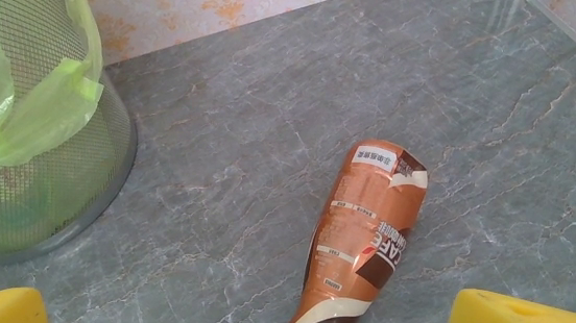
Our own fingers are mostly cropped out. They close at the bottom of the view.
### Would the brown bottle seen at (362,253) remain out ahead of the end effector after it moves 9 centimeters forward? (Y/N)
Y

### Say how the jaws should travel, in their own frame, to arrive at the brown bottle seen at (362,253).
0.070 meters to the right / 0.088 meters down / 0.126 meters forward

